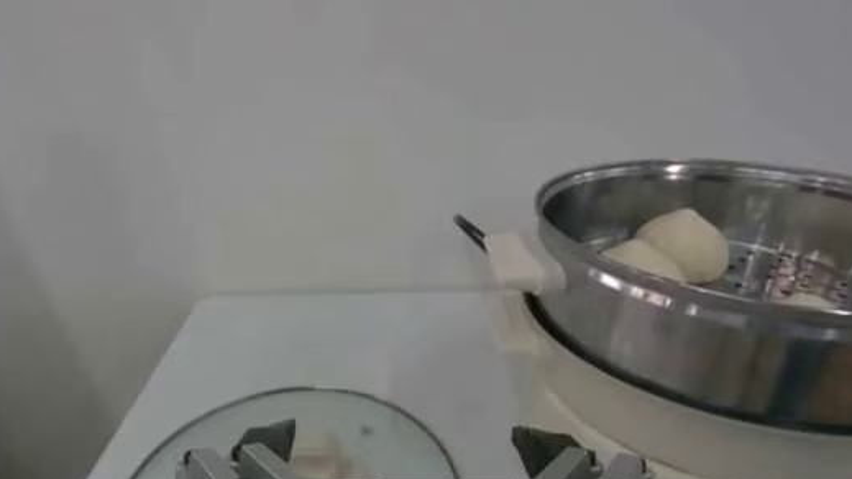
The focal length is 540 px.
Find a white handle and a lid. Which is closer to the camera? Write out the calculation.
White handle: at (529, 271), depth ~ 38.7 cm
Lid: at (361, 440), depth ~ 50.7 cm
Comparison: 38.7 < 50.7
Closer: white handle
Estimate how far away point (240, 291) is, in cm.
75.3
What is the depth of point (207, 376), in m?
0.596
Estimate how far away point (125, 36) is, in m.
0.600
